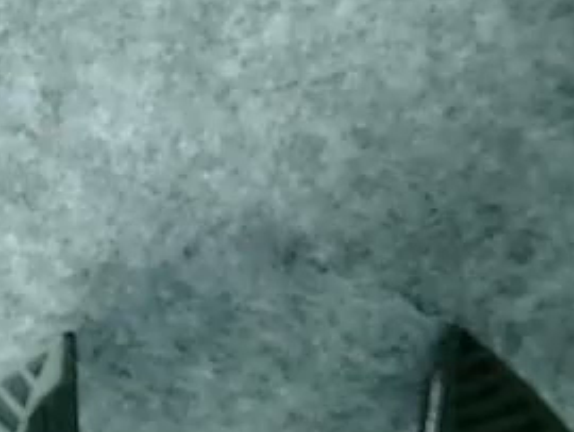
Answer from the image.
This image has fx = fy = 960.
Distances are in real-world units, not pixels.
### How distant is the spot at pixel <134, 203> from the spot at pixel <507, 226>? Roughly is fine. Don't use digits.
four centimetres

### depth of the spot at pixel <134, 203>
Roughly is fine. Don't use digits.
twelve centimetres

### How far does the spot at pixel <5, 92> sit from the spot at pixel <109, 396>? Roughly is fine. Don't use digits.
four centimetres

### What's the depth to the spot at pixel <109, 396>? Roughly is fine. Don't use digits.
twelve centimetres

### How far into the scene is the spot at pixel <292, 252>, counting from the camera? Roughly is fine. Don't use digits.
twelve centimetres

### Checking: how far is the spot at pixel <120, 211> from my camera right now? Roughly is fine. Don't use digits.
twelve centimetres

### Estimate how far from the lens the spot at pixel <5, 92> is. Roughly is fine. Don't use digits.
eleven centimetres

